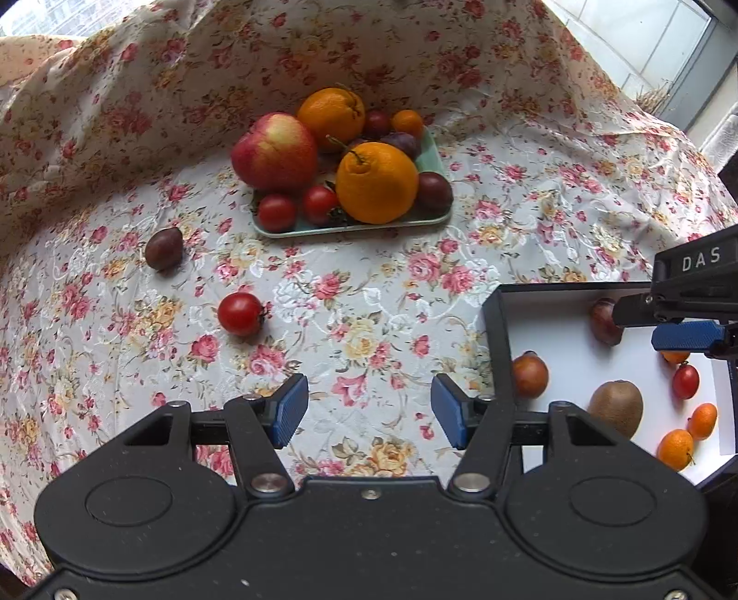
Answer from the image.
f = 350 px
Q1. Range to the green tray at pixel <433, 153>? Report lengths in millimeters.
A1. 330 millimeters

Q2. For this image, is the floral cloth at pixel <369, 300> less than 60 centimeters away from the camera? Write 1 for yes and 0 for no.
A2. 1

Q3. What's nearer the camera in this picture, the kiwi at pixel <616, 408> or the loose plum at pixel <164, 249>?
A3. The kiwi

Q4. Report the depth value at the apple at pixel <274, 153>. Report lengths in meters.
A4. 0.248 meters

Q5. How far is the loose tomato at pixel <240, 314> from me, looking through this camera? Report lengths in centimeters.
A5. 23.7 centimeters

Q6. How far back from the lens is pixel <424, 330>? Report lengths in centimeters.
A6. 26.3 centimeters

